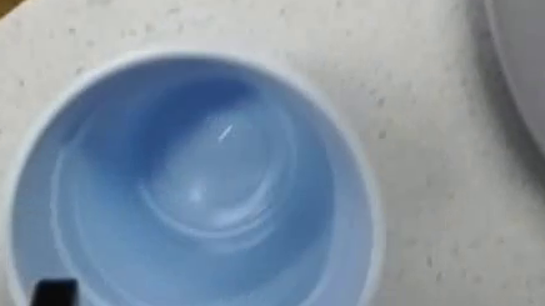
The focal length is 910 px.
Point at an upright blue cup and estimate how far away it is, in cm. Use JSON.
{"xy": [196, 232], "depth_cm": 33.7}
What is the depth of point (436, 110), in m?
0.318
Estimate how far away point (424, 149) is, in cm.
32.1
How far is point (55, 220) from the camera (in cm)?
24.9
